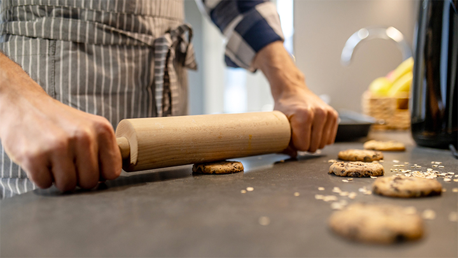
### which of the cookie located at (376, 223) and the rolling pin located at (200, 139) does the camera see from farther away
The rolling pin is further away.

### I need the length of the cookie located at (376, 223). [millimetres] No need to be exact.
About 85 millimeters, I think.

